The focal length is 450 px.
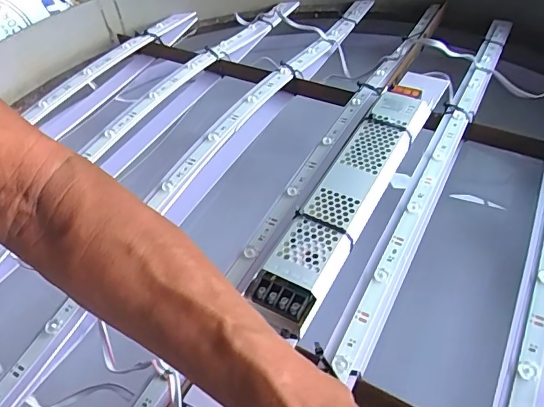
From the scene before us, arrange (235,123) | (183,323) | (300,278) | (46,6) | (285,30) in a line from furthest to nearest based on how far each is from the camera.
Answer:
(46,6) > (285,30) > (235,123) > (300,278) > (183,323)

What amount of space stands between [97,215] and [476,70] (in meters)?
0.510

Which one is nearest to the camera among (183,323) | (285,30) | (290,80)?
(183,323)

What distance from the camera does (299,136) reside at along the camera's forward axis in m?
0.631

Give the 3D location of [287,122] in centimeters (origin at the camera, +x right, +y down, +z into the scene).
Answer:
(2.1, -11.1, 61.7)

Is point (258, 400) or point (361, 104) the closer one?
point (258, 400)

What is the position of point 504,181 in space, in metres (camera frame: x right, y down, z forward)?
(0.343, -0.033, 0.666)

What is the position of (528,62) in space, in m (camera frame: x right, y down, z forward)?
(0.403, -0.222, 0.708)

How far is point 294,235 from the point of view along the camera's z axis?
366 mm

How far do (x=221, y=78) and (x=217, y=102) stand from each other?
0.045 meters

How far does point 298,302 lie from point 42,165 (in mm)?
192

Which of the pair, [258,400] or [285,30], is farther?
[285,30]

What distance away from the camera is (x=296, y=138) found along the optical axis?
2.085 feet

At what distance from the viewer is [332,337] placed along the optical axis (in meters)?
0.326

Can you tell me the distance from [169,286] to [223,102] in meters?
0.456

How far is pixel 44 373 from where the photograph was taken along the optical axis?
13.64 inches

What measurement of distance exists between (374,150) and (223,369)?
10.82 inches

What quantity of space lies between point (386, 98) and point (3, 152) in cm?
37.7

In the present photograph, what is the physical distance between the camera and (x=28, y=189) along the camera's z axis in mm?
260

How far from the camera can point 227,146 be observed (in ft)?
1.588

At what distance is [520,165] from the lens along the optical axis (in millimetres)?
646

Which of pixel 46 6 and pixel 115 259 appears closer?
pixel 115 259

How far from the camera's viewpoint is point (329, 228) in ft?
1.211
